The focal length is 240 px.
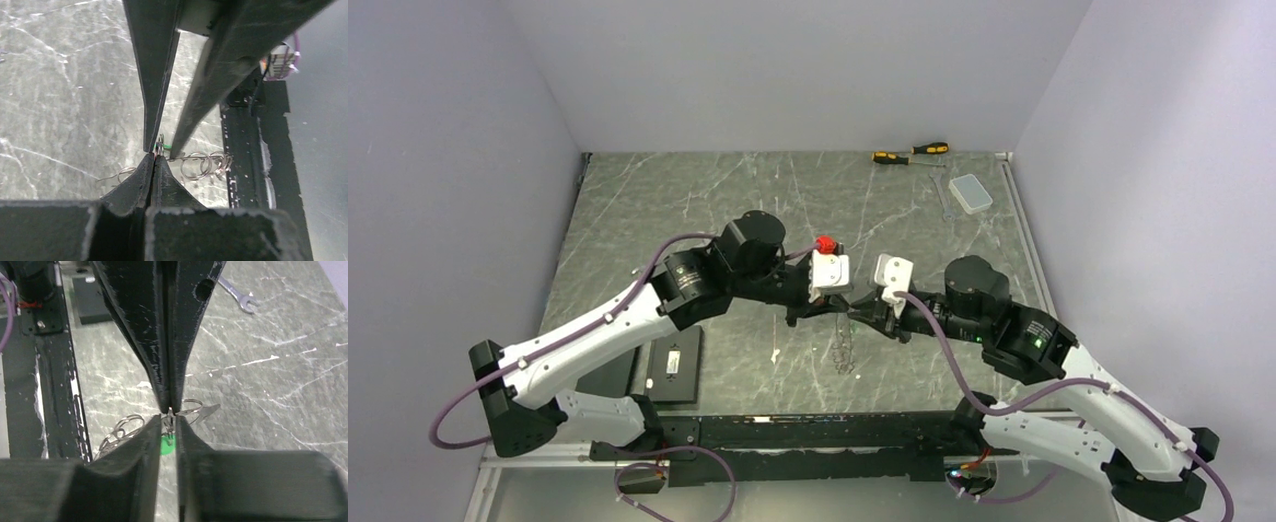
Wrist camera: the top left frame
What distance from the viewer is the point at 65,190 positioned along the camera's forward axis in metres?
0.434

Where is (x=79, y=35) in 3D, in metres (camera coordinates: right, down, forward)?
(-0.211, -0.213, 0.531)

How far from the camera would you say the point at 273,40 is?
82 mm

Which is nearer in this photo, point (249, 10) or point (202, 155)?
point (249, 10)

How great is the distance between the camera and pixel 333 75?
0.467 m

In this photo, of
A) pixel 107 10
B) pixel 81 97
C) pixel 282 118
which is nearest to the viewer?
pixel 282 118

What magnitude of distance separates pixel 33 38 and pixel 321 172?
649mm

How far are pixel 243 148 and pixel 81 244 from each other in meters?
0.428

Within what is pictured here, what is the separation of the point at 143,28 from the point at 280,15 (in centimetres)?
4.5

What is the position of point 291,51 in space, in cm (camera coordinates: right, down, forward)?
(23.1, -15.6, 47.9)

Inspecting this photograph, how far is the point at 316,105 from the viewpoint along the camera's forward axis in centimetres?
45.0

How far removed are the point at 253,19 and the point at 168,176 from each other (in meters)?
0.068

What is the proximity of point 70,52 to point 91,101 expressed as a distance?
134mm

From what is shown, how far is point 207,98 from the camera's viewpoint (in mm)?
112

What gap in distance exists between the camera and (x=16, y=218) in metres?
0.032

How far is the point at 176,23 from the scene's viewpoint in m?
0.086

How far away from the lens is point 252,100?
45.1 cm

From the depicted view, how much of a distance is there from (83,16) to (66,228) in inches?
24.19

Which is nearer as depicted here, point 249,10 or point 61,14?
point 249,10

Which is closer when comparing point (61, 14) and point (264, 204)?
point (264, 204)

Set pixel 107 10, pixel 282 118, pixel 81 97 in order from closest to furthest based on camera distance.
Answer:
pixel 282 118 < pixel 81 97 < pixel 107 10

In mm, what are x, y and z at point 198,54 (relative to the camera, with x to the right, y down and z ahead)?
(50, -156, 499)

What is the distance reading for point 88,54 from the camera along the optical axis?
1.692 feet
